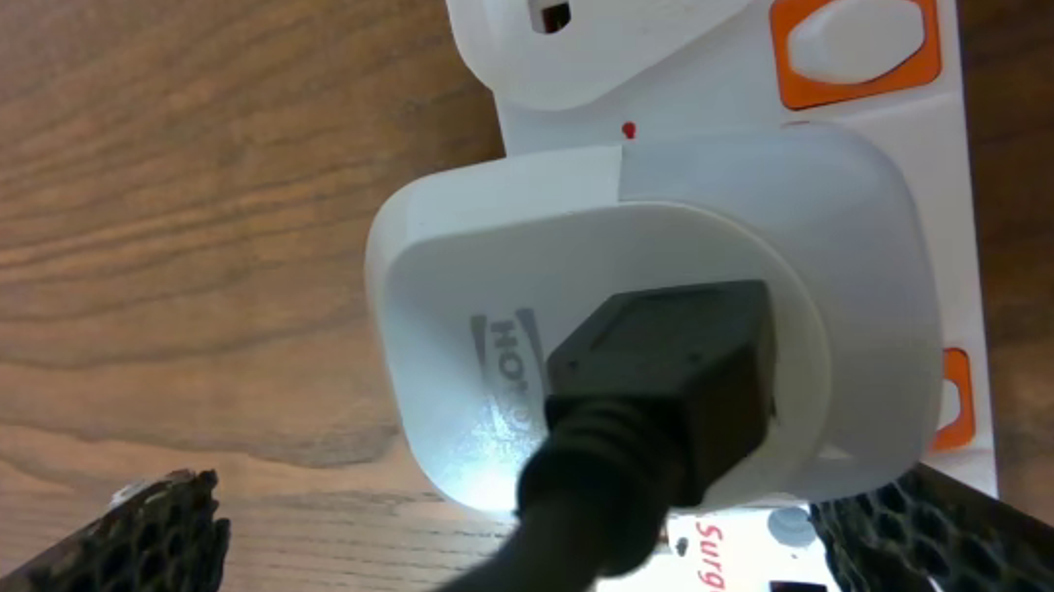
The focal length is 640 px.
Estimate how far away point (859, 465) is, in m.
0.068
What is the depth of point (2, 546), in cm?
25.4
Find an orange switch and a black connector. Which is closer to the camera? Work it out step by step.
Orange switch: at (861, 34), depth ≈ 8.4 cm
Black connector: at (656, 376), depth ≈ 4.2 cm
Depths: 4.2 < 8.4
Answer: black connector
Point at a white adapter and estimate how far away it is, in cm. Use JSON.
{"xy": [548, 270], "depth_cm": 7.1}
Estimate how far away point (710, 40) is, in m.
0.087
